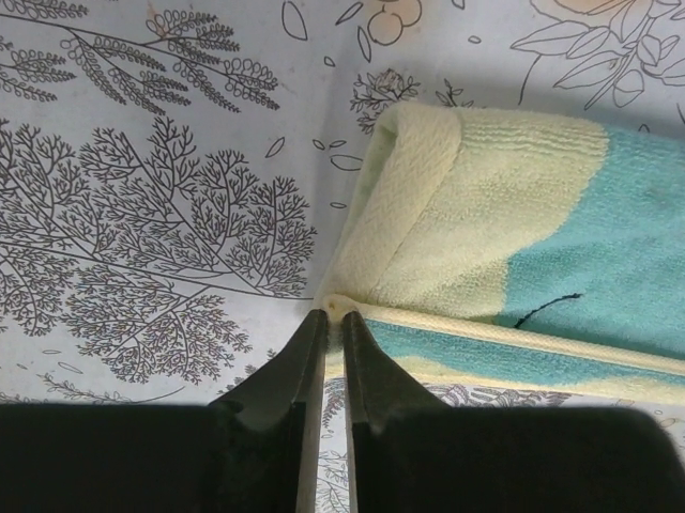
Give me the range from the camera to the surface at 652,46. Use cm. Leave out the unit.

11.9

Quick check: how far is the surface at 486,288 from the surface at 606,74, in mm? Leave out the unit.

71

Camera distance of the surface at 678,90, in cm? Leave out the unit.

12.7

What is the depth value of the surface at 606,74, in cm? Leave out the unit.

12.2

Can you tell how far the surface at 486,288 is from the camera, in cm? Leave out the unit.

15.5

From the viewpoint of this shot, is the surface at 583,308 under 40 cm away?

yes

